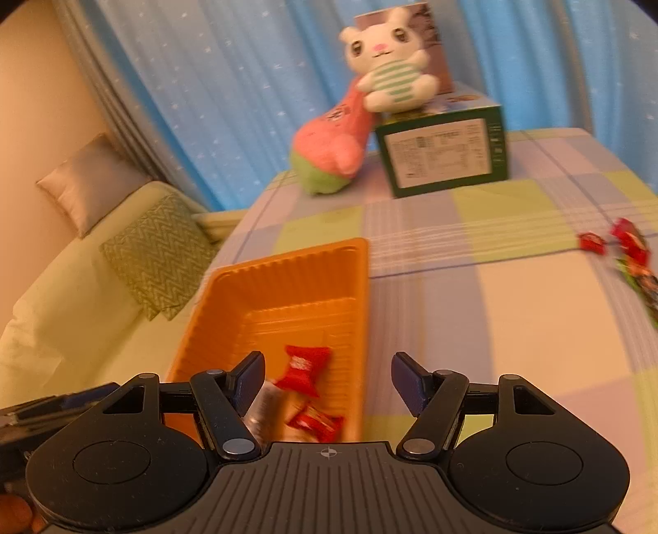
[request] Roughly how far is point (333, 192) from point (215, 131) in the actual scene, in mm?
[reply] 793 millimetres.
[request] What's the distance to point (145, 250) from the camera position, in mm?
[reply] 1030 millimetres.
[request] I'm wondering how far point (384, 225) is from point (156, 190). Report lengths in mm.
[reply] 1205 millimetres.
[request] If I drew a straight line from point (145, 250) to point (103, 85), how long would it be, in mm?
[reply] 877 millimetres.
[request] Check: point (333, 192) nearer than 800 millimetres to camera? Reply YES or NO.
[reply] YES.
